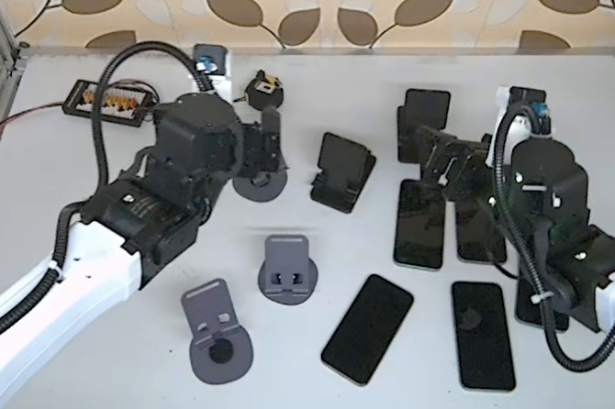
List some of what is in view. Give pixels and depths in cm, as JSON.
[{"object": "black phone", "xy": [493, 369], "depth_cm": 86.5}, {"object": "dark round stand", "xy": [221, 349], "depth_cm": 87.7}, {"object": "grey round stand", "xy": [287, 275], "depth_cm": 90.0}, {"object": "black yellow round connector", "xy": [261, 83], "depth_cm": 114.7}, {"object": "black red cable", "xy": [34, 109], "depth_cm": 114.9}]
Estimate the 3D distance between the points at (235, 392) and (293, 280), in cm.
15.9
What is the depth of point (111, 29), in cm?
124.0
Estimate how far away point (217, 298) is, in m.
0.820
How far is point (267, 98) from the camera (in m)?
1.138
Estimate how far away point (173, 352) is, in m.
0.888
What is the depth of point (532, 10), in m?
1.194
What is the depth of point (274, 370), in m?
0.871
